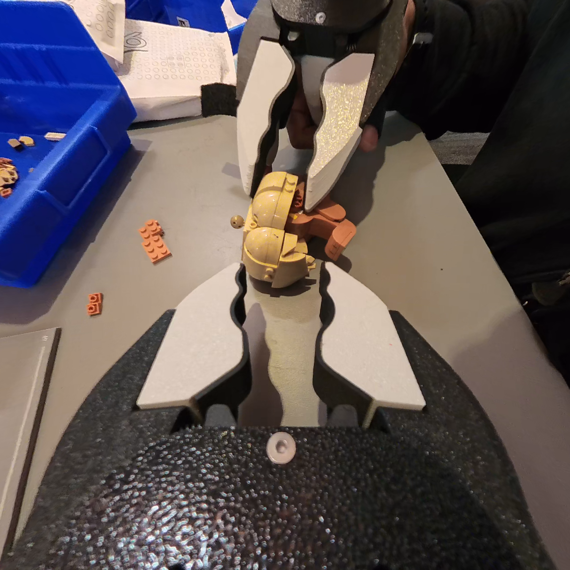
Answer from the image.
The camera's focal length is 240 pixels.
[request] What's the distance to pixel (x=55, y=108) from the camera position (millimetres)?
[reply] It's 247 millimetres away.
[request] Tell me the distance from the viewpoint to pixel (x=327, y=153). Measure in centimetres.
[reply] Looks like 14.4 centimetres.
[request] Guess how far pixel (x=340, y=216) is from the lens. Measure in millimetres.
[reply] Its depth is about 162 millimetres.
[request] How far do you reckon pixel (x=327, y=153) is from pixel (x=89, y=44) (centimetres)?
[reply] That's roughly 23.5 centimetres.
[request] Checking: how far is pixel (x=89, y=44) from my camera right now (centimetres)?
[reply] 20.2 centimetres or so.
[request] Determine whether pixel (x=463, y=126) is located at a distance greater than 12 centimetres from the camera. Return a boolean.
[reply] True
